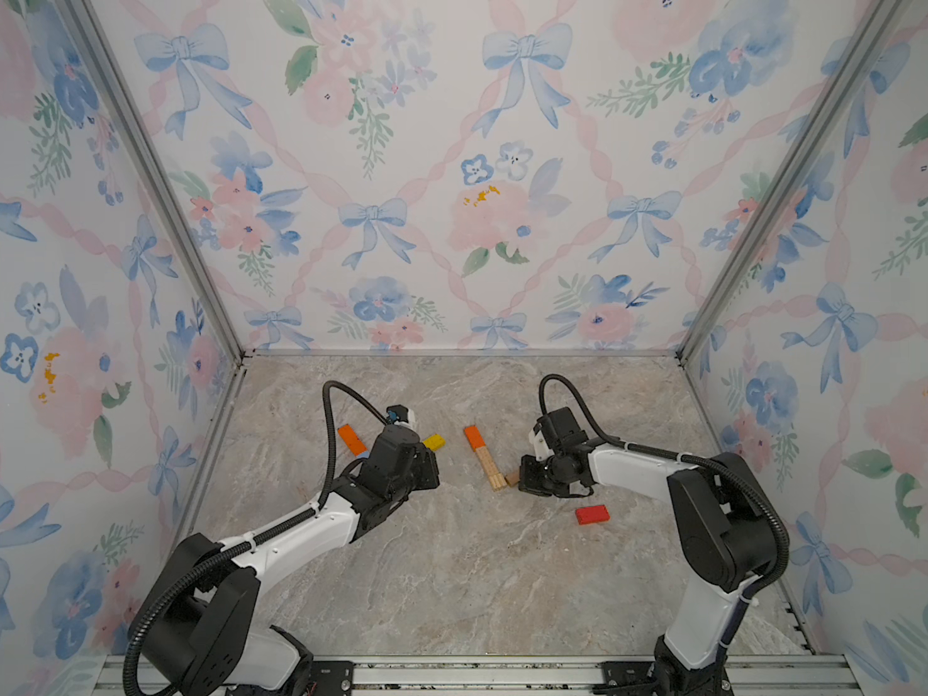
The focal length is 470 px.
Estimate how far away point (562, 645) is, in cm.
80.2
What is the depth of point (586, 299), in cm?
114.8
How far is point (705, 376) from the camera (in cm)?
120.0
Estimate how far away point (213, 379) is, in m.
1.175
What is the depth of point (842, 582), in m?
0.787
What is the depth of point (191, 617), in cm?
45.3
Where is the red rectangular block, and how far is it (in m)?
(593, 514), 0.949 m
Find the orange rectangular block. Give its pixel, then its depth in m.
(476, 440), 1.059 m
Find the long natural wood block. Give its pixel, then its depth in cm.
(492, 471), 100.3 cm
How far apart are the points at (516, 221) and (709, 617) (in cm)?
79.1
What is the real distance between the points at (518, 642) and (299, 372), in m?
0.792
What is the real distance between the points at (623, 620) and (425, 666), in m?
0.356
